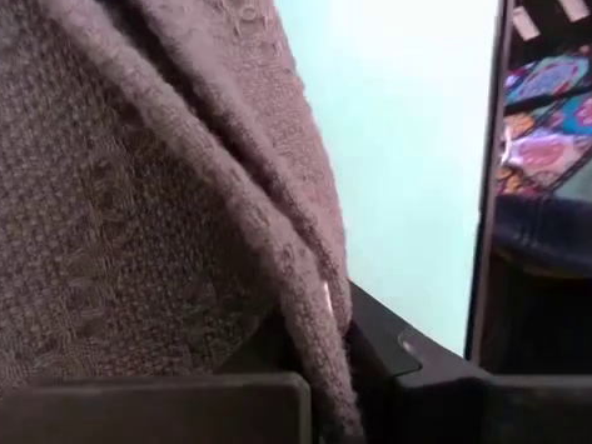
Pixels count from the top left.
What's the camera depth reading for the spot at (21,318)?

Approximately 93 millimeters.

Does the spot at (16,180) sit beyond the 140 millimeters mark from the camera? (yes/no)

No.

How far is it from the spot at (441,375) over to the spot at (147,30)?

Approximately 88 millimeters.

distance camera the spot at (147,30)

Approximately 88 millimeters.

i need the depth for the spot at (401,340)

Approximately 69 millimeters.

need distance the spot at (21,318) to the spot at (16,180)

Approximately 32 millimeters.

how far away is the spot at (441,375) from the camera in this shot

Approximately 57 millimeters.

